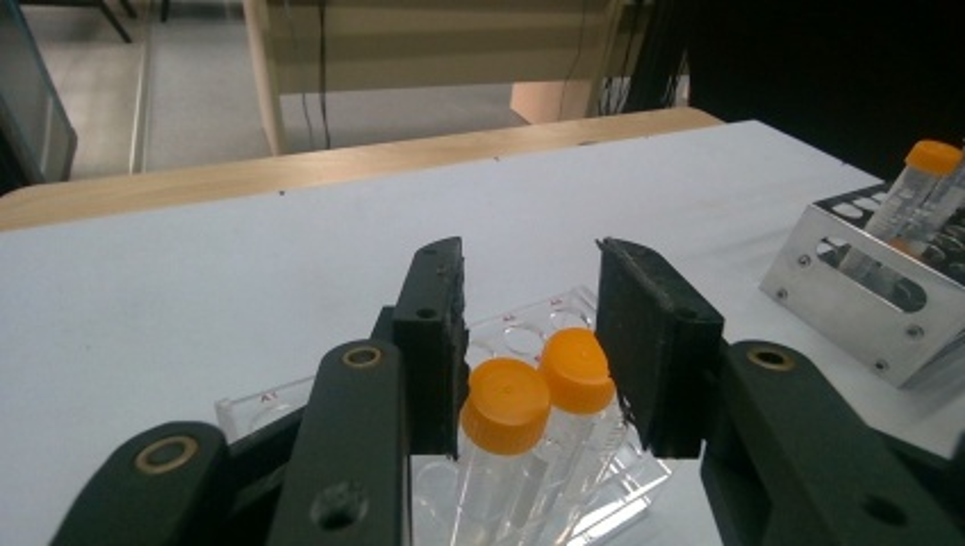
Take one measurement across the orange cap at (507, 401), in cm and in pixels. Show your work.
Physical span ≈ 2.2 cm
Endpoints: (495, 451), (518, 360)
Span in the image = √((518 − 495)² + (451 − 360)²) = 94 px
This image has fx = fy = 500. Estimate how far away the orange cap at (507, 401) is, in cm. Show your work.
Depth = focal length × physical span / span in the image = 500 × 2.2 / 94 = 11.7 cm
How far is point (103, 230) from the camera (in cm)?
33.2
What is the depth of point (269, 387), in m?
0.252
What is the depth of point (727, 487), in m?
0.071
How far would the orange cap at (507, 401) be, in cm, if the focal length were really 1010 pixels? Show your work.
Depth = focal length × physical span / span in the image = 1010 × 2.2 / 94 = 23.6 cm
